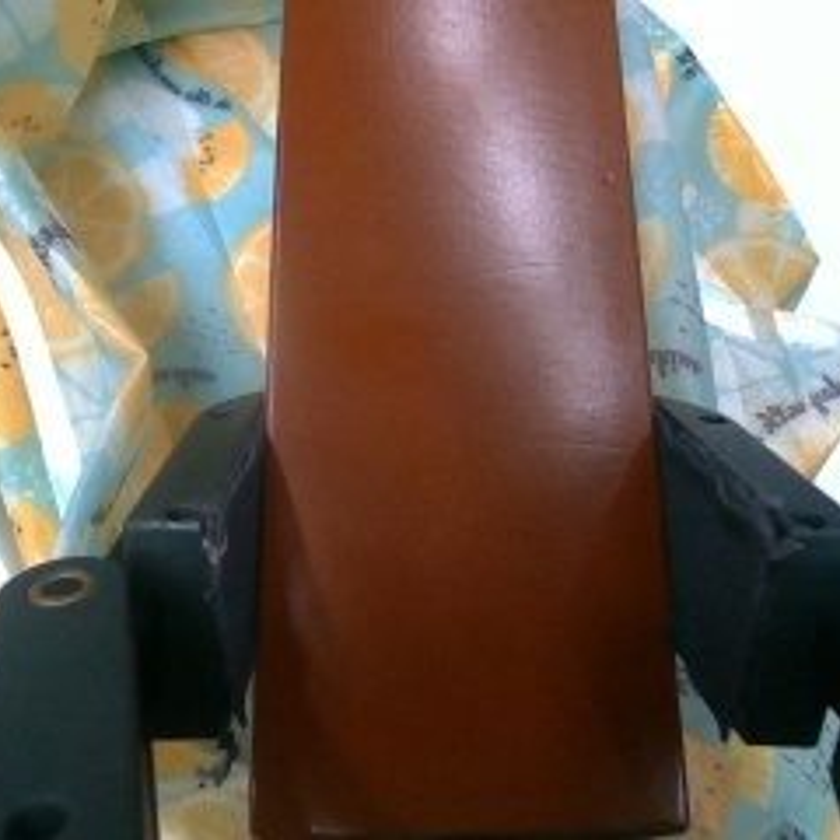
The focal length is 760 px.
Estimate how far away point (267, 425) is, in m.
0.09
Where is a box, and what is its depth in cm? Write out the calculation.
Pixel: (463, 404)
Endpoints: (267, 420), (652, 420)
Size in pixels = 652 - 267 = 385 px
True size ≈ 4.3 cm
Distance = focal length × true size / size in pixels = 760 × 4.3 / 385 = 8.5 cm
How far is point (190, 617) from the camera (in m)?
0.07
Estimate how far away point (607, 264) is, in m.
0.09
